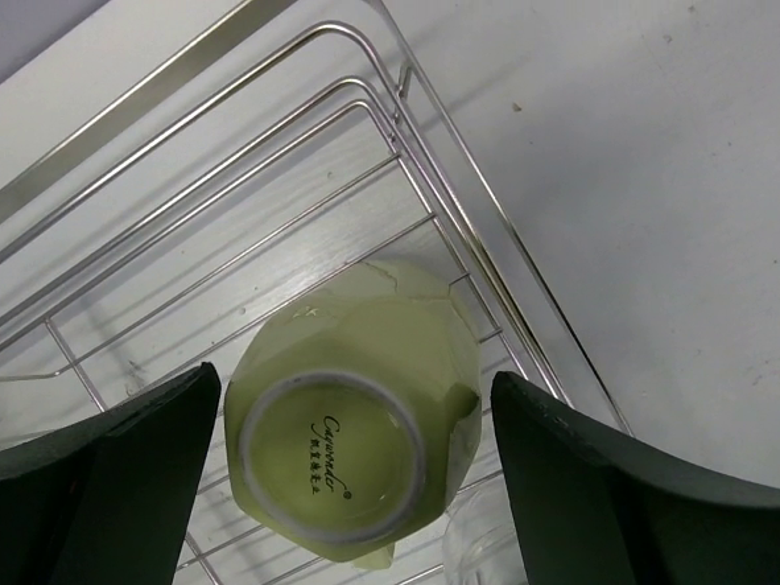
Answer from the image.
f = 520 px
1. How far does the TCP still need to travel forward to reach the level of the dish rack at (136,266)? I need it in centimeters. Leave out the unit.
11.5
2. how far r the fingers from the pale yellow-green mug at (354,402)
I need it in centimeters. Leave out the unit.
2.2
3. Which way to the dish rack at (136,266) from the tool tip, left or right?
left
